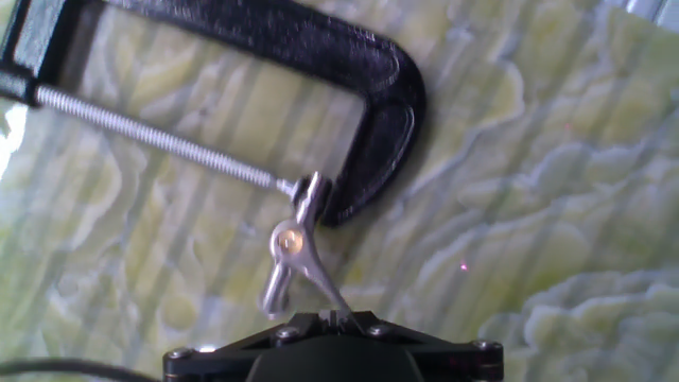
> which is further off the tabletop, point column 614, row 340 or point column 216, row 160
Point column 216, row 160.
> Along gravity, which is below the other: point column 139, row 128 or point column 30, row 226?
Point column 30, row 226.
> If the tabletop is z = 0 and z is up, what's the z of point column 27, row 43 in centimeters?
2.0 cm.
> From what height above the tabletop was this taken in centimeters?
34.6 cm.
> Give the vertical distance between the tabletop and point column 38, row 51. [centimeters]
2.0 cm.
